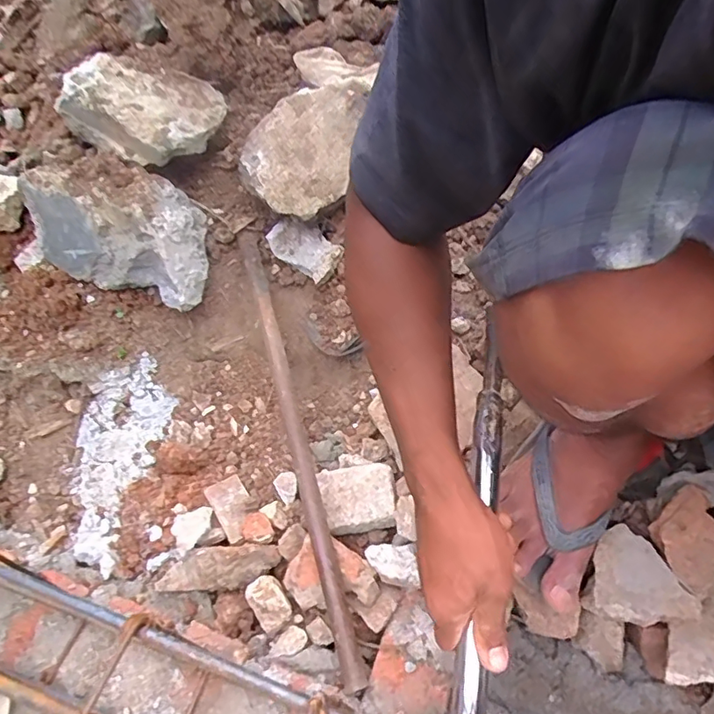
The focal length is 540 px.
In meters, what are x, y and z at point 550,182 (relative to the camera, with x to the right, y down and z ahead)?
(0.080, -0.073, 0.223)

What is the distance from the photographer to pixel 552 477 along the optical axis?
0.529 metres

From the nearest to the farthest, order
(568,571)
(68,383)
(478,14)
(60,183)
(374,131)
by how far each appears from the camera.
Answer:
(478,14)
(374,131)
(568,571)
(60,183)
(68,383)

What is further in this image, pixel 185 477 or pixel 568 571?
pixel 185 477

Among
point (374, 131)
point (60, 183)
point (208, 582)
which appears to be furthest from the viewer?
point (60, 183)

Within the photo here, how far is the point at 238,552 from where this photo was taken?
1.965 ft

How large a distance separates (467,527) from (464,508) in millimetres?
14

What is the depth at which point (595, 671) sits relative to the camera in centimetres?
50.8

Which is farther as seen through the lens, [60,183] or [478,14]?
[60,183]

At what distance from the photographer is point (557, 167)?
224 millimetres

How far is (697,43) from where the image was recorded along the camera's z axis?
18.7cm

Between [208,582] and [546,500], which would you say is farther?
[208,582]

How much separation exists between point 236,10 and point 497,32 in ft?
2.042

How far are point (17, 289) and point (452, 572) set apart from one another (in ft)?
2.239

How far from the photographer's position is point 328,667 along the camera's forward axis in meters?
0.557

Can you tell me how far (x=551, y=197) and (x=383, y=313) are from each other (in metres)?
0.198

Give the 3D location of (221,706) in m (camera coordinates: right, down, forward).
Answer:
(-0.129, 0.332, 0.510)

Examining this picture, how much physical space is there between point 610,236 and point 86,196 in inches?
25.03

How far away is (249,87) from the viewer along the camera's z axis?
0.726 m

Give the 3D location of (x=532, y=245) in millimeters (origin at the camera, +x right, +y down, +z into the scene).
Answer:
(73, -46, 222)

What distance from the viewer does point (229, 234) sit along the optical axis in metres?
0.724

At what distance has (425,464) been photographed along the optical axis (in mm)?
392

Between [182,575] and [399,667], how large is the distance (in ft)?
0.841
